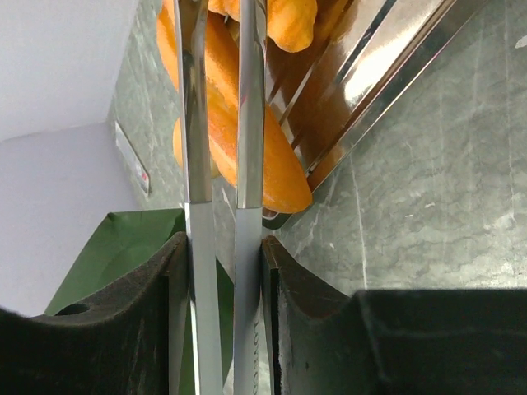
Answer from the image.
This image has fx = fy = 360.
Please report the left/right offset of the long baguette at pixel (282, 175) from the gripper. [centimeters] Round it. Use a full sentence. Measured sideways from the fingers, the position of the long baguette at pixel (282, 175) is 4 cm right.
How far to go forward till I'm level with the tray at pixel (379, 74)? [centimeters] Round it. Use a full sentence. The tray at pixel (379, 74) lies ahead of the gripper tips, along the gripper axis, by 11 cm.
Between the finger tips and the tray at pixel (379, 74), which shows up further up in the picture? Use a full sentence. The tray at pixel (379, 74) is further up in the picture.
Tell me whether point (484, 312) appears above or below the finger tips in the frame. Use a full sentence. In the frame, point (484, 312) is below the finger tips.
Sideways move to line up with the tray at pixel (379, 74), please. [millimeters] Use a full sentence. The lateral offset of the tray at pixel (379, 74) from the gripper fingertips is 87 mm right.
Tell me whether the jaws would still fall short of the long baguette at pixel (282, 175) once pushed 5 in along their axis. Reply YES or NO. NO
